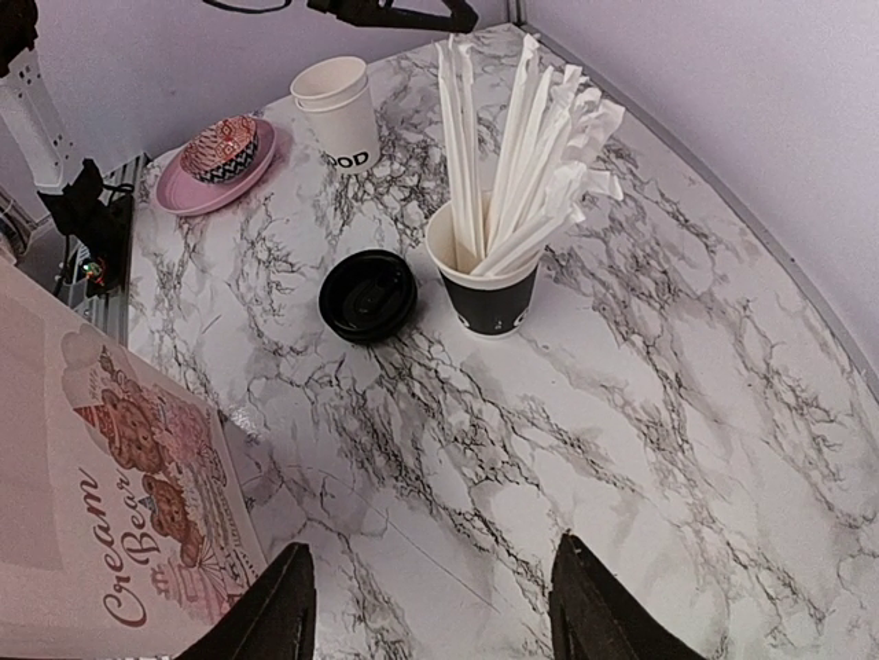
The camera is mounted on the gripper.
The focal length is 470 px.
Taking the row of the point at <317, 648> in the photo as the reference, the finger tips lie above it.
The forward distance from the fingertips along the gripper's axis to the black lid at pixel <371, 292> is 352 mm.
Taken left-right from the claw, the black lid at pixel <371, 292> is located 52 mm left.
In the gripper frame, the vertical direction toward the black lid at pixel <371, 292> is down.
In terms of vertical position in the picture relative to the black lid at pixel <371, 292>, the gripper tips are further down.
